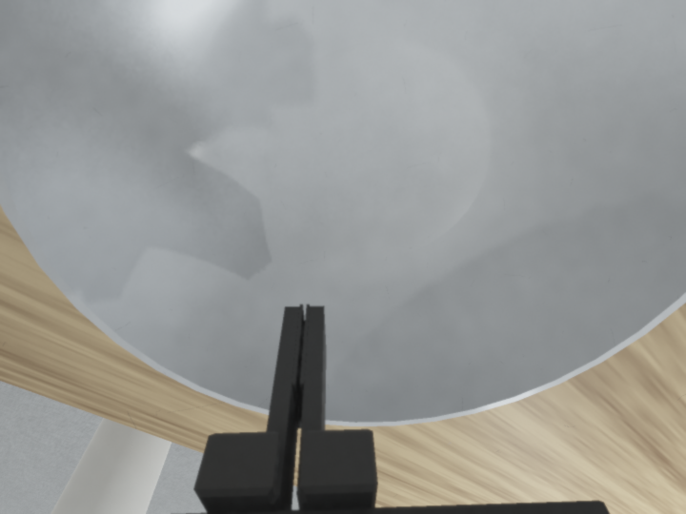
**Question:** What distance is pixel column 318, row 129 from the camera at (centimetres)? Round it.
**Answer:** Depth: 11 cm.

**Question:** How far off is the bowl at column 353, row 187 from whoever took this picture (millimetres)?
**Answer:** The depth is 119 mm.

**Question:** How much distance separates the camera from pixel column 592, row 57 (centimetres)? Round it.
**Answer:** Close to 9 cm.

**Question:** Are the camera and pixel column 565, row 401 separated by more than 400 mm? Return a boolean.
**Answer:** False

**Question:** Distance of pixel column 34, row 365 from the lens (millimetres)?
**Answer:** Estimated at 178 mm.

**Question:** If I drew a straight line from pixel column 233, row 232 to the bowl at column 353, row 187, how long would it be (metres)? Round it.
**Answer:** 0.04 m or so.

